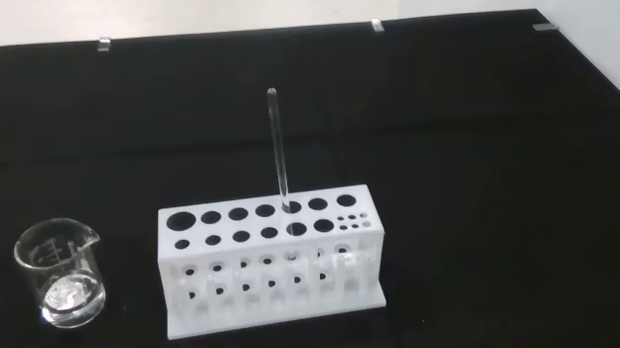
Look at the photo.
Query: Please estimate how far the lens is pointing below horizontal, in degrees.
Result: 41 degrees
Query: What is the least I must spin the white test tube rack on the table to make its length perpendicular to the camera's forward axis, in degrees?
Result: 10 degrees
